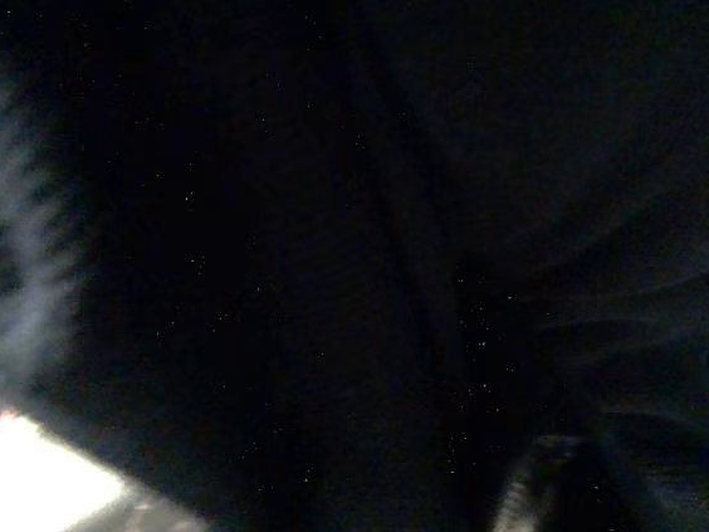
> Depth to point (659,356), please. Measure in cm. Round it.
11 cm
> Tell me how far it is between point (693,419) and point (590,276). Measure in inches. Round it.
2 in
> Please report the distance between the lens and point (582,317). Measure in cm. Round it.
10 cm
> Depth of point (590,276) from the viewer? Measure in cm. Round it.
8 cm
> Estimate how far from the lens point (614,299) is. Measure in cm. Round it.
10 cm
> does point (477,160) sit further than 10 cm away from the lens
No
